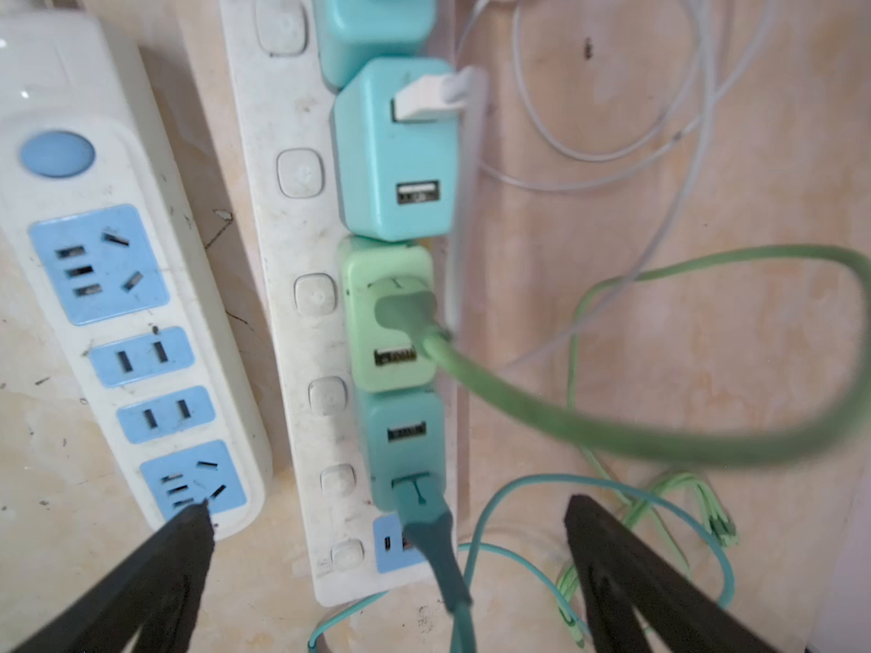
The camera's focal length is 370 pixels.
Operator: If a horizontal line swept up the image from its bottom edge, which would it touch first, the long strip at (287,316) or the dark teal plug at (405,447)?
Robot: the dark teal plug
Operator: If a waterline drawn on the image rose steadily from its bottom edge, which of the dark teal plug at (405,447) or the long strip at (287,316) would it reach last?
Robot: the long strip
